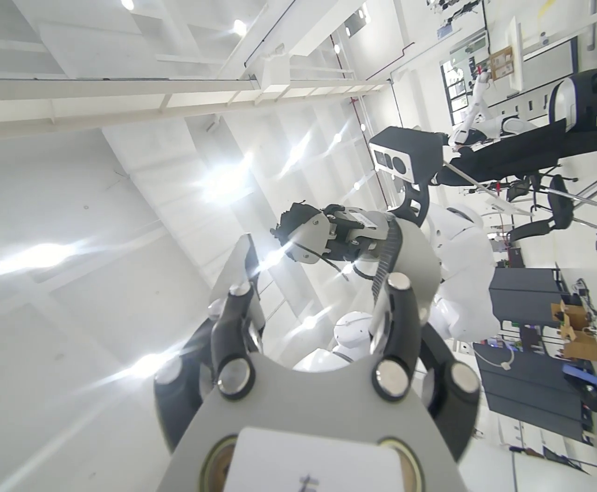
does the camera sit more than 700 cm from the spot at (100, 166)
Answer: No
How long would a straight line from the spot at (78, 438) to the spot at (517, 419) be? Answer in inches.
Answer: 311.4
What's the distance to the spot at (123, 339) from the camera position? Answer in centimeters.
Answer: 409.7
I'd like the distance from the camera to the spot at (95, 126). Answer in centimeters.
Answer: 362.8
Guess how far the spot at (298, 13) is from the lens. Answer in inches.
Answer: 181.8
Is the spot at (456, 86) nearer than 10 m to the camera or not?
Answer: Yes
